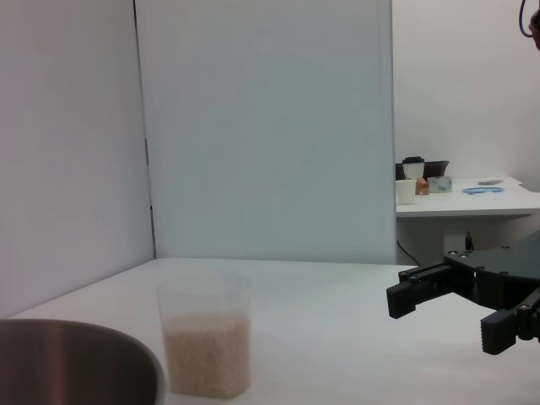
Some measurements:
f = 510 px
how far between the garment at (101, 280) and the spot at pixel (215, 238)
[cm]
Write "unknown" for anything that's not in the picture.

unknown

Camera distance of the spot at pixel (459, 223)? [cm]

164.7 centimetres

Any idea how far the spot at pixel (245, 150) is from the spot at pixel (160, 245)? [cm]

22.3 centimetres

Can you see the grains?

Yes

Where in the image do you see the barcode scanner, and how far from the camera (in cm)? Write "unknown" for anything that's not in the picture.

unknown

